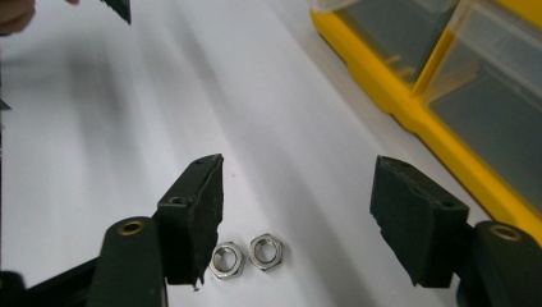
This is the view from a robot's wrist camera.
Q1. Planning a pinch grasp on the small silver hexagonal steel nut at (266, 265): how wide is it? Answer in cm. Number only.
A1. 2.2

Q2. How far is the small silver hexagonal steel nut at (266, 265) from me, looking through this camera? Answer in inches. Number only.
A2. 6.9

